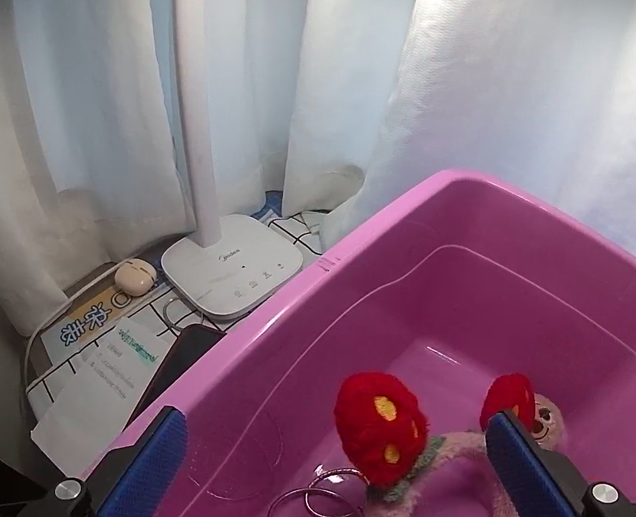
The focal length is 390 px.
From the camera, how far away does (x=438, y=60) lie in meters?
0.225

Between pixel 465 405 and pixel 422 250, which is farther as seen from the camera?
pixel 465 405

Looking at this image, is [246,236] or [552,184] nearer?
[552,184]

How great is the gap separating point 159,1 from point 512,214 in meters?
0.350

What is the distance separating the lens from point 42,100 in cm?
29.6

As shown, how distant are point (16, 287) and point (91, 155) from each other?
0.160 m

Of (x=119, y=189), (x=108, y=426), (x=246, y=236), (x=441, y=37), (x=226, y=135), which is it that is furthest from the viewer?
(x=246, y=236)

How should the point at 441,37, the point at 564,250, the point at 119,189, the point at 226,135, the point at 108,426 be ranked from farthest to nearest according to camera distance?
the point at 226,135
the point at 119,189
the point at 108,426
the point at 564,250
the point at 441,37

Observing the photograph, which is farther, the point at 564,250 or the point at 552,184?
the point at 552,184

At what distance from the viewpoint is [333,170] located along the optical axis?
18.83 inches

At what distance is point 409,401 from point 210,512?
13.1cm

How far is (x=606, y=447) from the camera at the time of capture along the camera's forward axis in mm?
217

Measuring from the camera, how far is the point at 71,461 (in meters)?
0.268

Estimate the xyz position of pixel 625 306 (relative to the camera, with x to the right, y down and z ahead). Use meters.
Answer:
(0.240, 0.030, 0.231)

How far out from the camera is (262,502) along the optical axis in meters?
0.238

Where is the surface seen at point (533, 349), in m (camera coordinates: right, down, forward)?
(0.197, 0.079, 0.306)

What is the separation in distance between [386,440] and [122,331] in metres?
0.319

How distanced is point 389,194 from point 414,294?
86mm

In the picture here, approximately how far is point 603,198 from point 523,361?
170mm

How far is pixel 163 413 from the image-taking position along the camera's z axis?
0.097 m

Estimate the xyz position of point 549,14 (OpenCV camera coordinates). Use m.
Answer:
(0.176, -0.201, 0.220)

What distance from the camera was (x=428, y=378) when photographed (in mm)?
351

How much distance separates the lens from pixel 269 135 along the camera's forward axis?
0.503 metres
